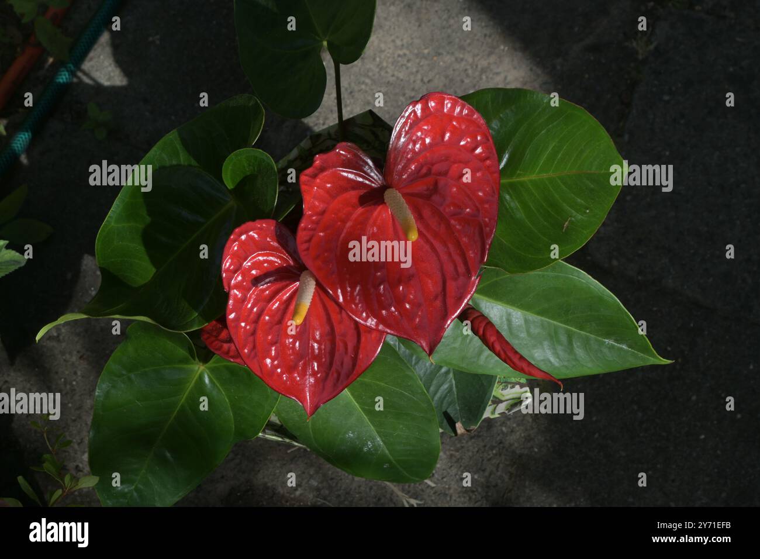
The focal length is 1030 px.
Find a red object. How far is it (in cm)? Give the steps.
Pixel: (436, 207)
Edges: (363, 323), (456, 97)
Size in the image = sqrt((456 - 363)^2 + (323 - 97)^2) = 244 px
Real size: about 12.4 cm
Depth = focal length * real size / size in the image = 1030 * 12.4 / 244 = 52.3 cm
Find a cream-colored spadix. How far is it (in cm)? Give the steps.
Pixel: (303, 296)
Edges: (296, 325), (309, 271)
Size in the image = sqrt((309 - 296)^2 + (325 - 271)^2) = 56 px
Real size: about 2.8 cm
Depth = focal length * real size / size in the image = 1030 * 2.8 / 56 = 51.5 cm
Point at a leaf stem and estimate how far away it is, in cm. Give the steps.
Pixel: (339, 100)
Edges: (334, 58), (341, 141)
Size in the image = sqrt((341 - 334)^2 + (141 - 58)^2) = 83 px
Real size: about 4.9 cm
Depth = focal length * real size / size in the image = 1030 * 4.9 / 83 = 60.8 cm
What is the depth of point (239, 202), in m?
0.585
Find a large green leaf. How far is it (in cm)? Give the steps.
Pixel: (181, 224)
Edges: (40, 338), (254, 98)
Size in the image = sqrt((254 - 40)^2 + (338 - 98)^2) = 322 px
Real size: about 18.0 cm
Depth = focal length * real size / size in the image = 1030 * 18.0 / 322 = 57.6 cm
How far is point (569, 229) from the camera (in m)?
0.571
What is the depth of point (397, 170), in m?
0.537
